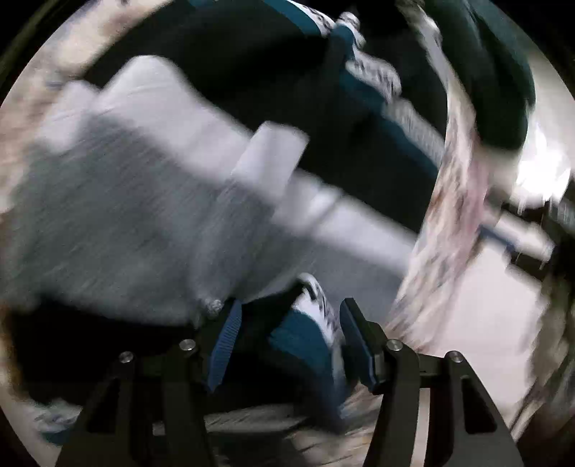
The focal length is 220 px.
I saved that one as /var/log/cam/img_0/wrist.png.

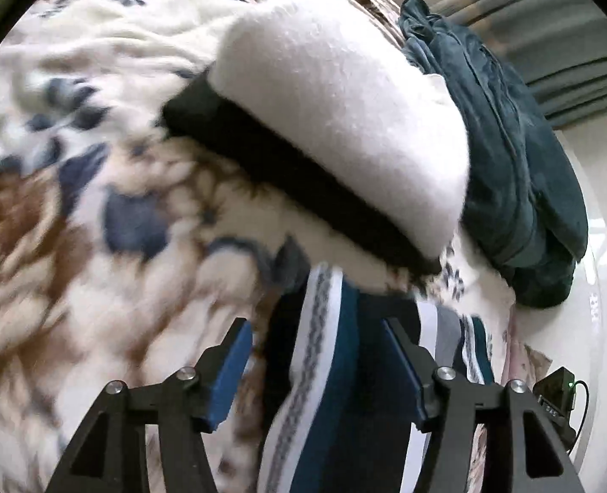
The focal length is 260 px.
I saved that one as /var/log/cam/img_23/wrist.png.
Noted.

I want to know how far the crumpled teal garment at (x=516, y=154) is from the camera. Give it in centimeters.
30.2cm
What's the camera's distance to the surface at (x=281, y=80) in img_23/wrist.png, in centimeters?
11.5cm
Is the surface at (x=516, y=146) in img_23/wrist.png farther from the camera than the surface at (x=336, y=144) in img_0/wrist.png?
yes
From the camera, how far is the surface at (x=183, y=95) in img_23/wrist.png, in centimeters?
13.4cm
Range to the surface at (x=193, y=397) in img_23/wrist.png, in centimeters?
6.6cm
